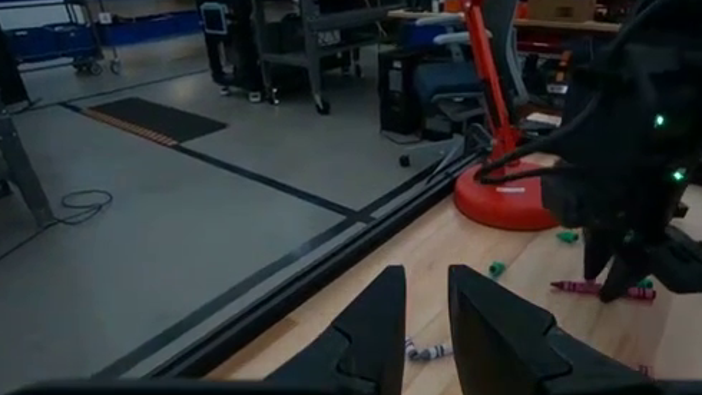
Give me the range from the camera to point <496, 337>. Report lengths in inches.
Estimated at 2.7 inches.
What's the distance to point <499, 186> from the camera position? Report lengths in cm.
56.4 centimetres from the camera.
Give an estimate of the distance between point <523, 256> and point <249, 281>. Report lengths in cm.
Around 159.2 centimetres, point to point.
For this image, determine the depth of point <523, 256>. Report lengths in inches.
I'd estimate 18.7 inches.
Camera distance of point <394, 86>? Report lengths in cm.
Roughly 324.5 centimetres from the viewpoint.
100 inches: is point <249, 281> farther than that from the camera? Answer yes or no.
No.
